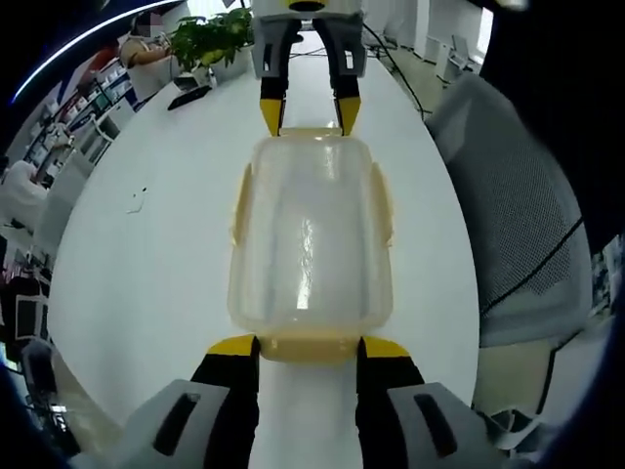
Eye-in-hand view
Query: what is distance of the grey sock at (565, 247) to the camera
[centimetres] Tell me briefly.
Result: I don't see a grey sock.
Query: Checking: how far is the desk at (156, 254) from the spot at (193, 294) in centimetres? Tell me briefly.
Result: The desk at (156, 254) and the spot at (193, 294) sit about 10.6 centimeters from each other.
